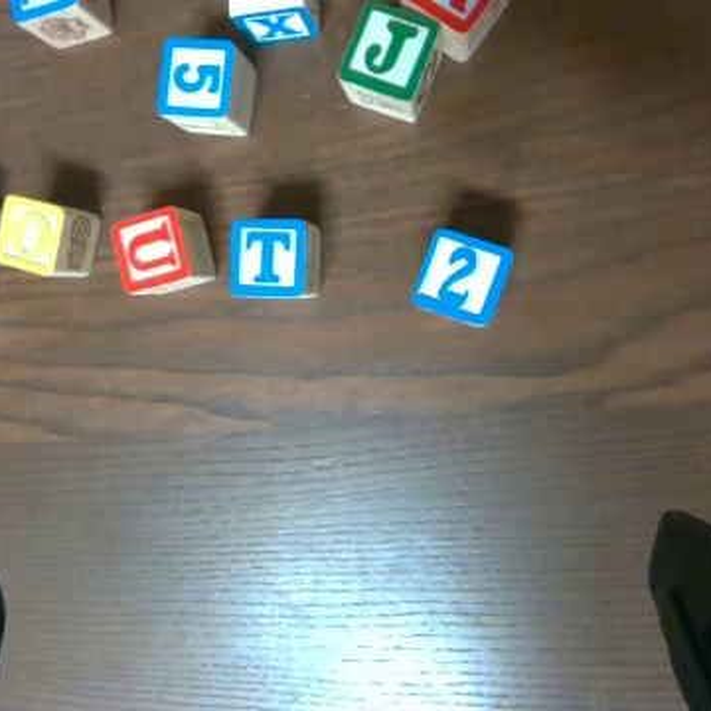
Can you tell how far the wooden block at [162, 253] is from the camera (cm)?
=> The depth is 26.0 cm.
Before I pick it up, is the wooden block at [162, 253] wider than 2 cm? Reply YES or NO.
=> YES
